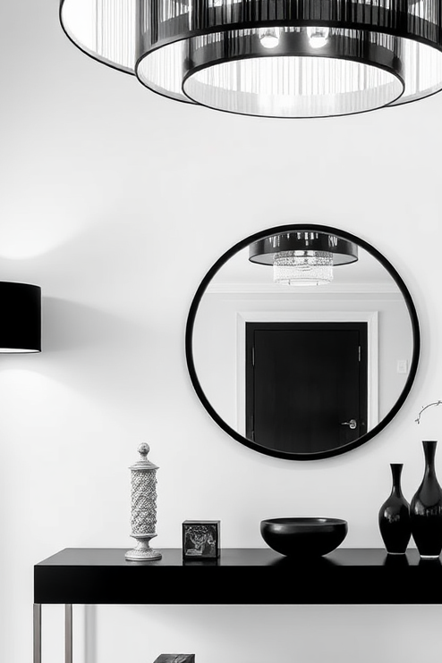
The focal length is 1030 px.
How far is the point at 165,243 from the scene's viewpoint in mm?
3925

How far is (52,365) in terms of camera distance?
393cm

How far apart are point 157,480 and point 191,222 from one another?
0.98 meters

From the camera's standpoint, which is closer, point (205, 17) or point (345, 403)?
point (205, 17)

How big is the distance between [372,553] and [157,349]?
110 cm

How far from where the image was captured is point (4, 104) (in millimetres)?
4008

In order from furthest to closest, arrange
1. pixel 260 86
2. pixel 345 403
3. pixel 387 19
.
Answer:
pixel 345 403 → pixel 260 86 → pixel 387 19

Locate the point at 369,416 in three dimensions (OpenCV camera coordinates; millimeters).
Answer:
(554, 318, 3792)

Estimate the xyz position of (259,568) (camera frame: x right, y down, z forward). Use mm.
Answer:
(127, 773, 3321)

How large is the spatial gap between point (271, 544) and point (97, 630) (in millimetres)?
830

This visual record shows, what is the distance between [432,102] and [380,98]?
5.99 feet

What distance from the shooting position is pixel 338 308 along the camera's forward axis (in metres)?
3.83

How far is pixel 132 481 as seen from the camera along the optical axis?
11.7 ft

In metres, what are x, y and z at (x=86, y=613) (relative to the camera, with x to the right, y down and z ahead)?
(-0.50, 1.06, 3.86)

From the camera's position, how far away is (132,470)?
11.6 feet

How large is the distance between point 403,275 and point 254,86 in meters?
1.84

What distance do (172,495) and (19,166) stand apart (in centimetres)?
137

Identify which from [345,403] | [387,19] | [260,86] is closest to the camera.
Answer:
[387,19]

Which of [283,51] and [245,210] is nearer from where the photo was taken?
[283,51]

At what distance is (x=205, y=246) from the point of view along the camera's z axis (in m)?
3.91

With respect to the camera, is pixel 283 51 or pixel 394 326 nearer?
pixel 283 51

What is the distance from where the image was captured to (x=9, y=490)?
3.92m

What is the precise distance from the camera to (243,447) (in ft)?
12.6
